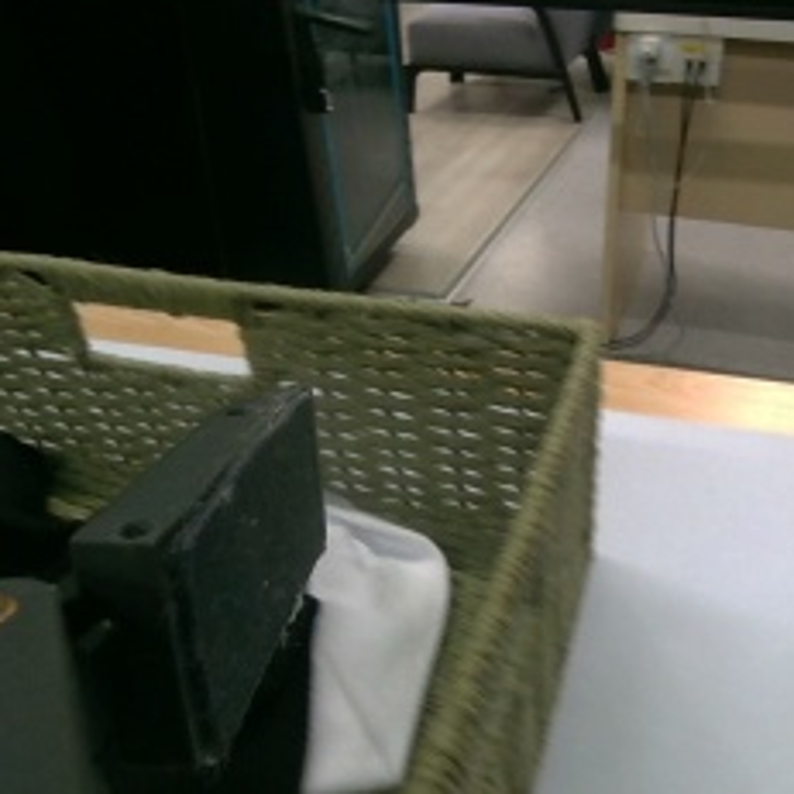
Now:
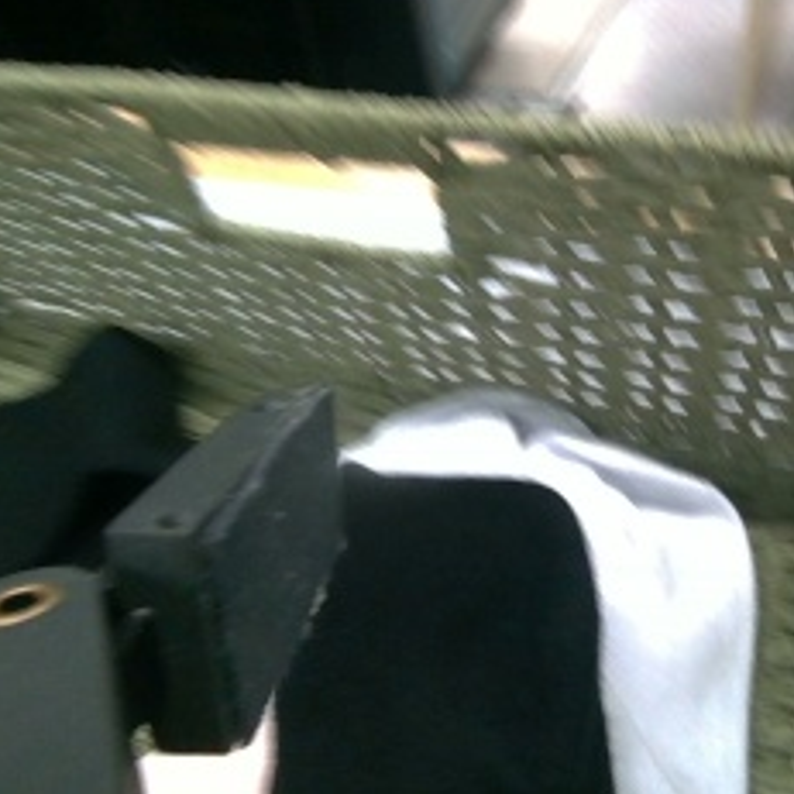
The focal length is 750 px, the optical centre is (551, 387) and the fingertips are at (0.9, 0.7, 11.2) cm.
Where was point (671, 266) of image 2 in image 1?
[391, 385]
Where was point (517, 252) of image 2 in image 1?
[295, 376]
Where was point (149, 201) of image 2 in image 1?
[47, 340]
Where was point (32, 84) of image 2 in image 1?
out of view
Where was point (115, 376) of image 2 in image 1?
out of view
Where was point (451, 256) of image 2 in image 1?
[253, 377]
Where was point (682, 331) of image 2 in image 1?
[405, 430]
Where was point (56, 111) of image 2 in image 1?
out of view
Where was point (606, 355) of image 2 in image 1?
[361, 448]
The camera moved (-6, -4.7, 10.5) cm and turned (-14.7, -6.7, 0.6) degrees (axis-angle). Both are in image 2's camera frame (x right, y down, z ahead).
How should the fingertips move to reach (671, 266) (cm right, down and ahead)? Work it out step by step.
Same point in image 1: (391, 385)
Lens distortion: small
Without the rotation = (391, 385) rotated by (14.7, 6.7, -0.6) degrees = (476, 191)
Disparity in x = 476 − 671 = -195 px
Pixels from centre = 476 − 551 = -75 px
Depth = (focal length × move right − pixels from centre × move ahead) / disparity = (750 × (-6) − (-75) × 10.5) / (-195) = (-4500 − (-787.5)) / (-195) = -3712.5 / (-195) = 19.0 cm
Right of the camera = (x − centre x) × depth / focal length = (671 − 551) × 19.0 / 750 = 3.0 cm
Down from the camera = (y − centre y) × depth / focal length = (266 − 387) × 19.0 / 750 = -3.1 cm
From the fingertips = (right, down, depth) − fingertips = (3.0, -3.1, 19.0) − (0.9, 0.7, 11.2) = (2.1, -3.8, 7.8) cm
Would closing now pinch that exact spot? no
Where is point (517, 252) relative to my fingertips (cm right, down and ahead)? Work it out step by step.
Same point in image 1: (295, 376)
Lens distortion: small
Without the rotation = (295, 376) rotated by (14.7, 6.7, -0.6) degrees = (381, 184)
Disparity in x = 381 − 517 = -136 px
Pixels from centre = 381 − 551 = -170 px
Depth = (focal length × move right − pixels from centre × move ahead) / disparity = (750 × (-6) − (-170) × 10.5) / (-136) = (-4500 − (-1785)) / (-136) = -2715 / (-136) = 20.0 cm
Right of the camera = (x − centre x) × depth / focal length = (517 − 551) × 20.0 / 750 = -0.9 cm
Down from the camera = (y − centre y) × depth / focal length = (252 − 387) × 20.0 / 750 = -3.6 cm
From the fingertips = (right, down, depth) − fingertips = (-0.9, -3.6, 20.0) − (0.9, 0.7, 11.2) = (-1.8, -4.3, 8.8) cm
Would closing now pinch that exact spot? no
